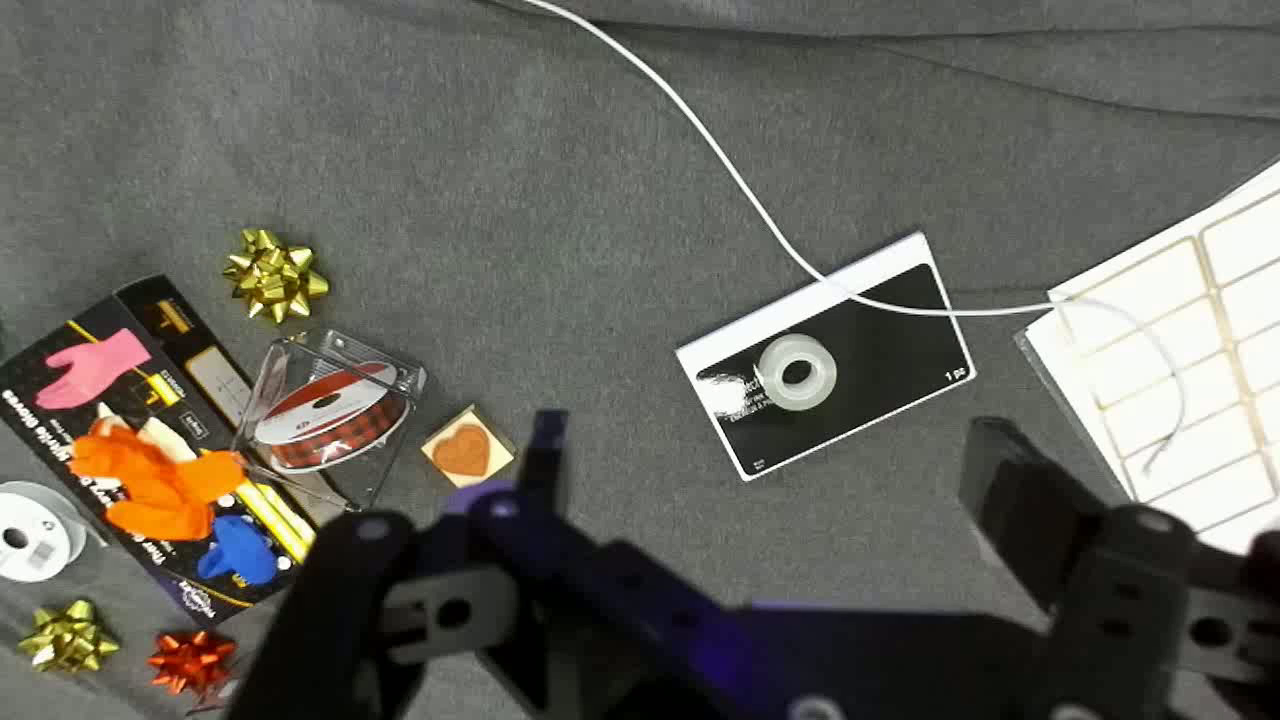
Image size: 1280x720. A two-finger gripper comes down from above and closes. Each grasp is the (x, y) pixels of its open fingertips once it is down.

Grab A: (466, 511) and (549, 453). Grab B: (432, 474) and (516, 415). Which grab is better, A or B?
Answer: B

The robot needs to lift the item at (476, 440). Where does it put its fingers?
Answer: [[449, 485], [497, 400]]

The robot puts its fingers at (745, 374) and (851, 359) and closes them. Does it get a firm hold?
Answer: Yes

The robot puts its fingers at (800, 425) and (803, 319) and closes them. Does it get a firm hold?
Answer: Yes

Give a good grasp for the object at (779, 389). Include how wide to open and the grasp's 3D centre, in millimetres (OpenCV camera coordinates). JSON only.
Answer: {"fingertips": [[755, 400], [843, 346]], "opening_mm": 76, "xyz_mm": [118, 8, 547]}

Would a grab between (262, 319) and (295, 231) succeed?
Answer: Yes

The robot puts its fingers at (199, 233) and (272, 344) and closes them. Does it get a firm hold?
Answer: No

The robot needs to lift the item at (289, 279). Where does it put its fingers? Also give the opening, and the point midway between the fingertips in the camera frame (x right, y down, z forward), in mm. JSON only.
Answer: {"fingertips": [[243, 215], [312, 328]], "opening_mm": 90, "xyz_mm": [-259, -65, 526]}

